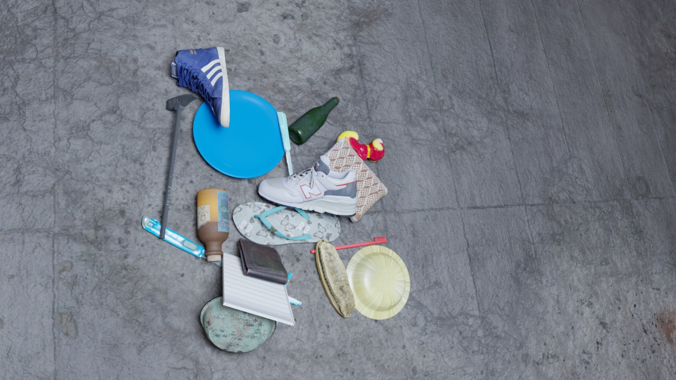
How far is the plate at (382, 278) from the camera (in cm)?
120.6
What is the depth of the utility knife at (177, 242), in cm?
105.6
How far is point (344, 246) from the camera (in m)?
1.205
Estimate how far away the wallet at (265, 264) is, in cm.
106.1
